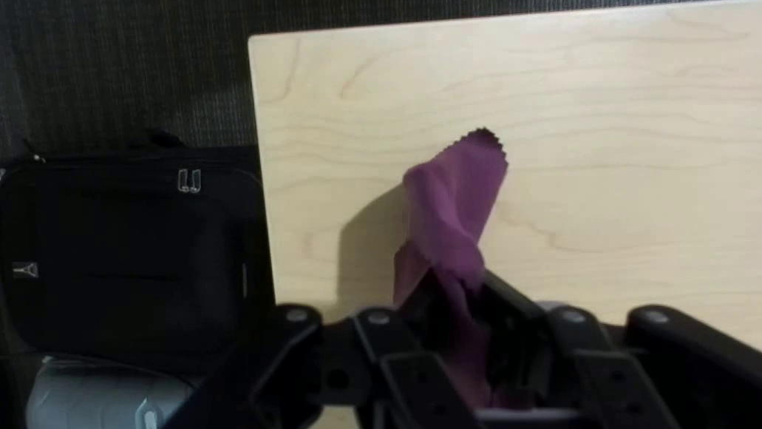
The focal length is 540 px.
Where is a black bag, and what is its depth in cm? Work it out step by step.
Location: (136, 268)
Edges: (128, 152), (141, 366)
Apparent span = √((141 − 128)² + (366 − 152)²) = 214 px
Real span ≈ 33.7 cm
Depth = focal length × real span ÷ apparent span = 540 × 33.7 ÷ 214 = 85.0 cm
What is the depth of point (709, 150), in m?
0.247
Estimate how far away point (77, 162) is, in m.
0.846
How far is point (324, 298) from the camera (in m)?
0.269
